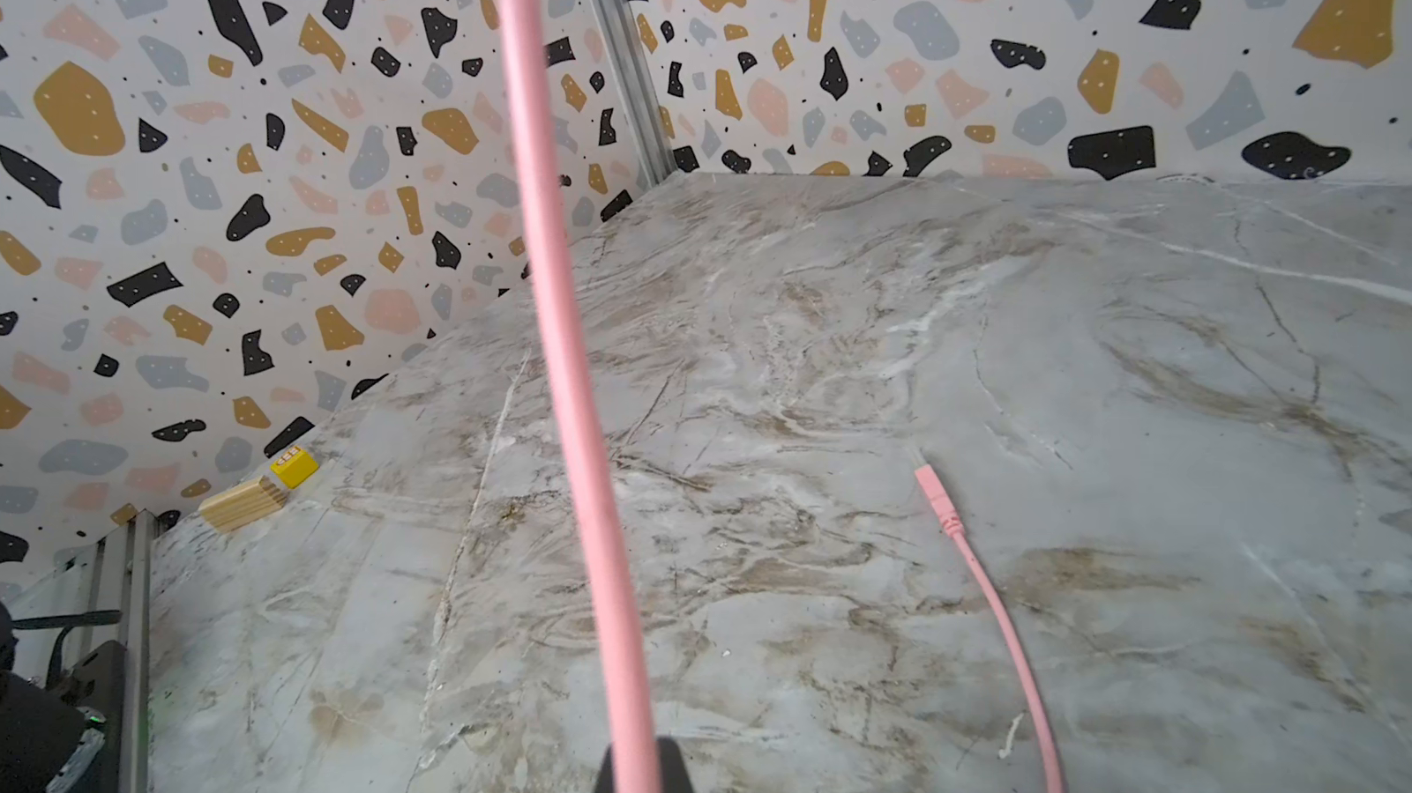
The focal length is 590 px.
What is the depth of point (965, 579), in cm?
25.6
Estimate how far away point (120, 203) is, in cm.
54.0
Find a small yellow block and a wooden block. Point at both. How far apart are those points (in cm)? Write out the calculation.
Small yellow block: at (294, 465), depth: about 53.3 cm
Wooden block: at (252, 498), depth: about 50.6 cm
Gap across the image: about 3.1 cm
Depth gap = 53.3 - 50.6 = 2.7 cm
Total distance = sqrt(gap across the image^2 + depth gap^2) = sqrt(3.1^2 + 2.7^2) = 4.1 cm
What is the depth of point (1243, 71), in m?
0.38
